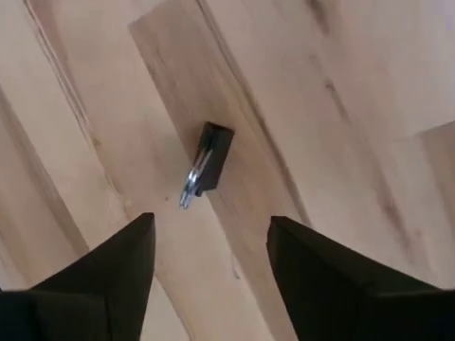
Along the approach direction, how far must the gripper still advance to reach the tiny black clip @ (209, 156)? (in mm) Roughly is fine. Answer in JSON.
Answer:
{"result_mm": 47}
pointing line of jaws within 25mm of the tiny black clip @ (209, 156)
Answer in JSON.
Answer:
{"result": true}
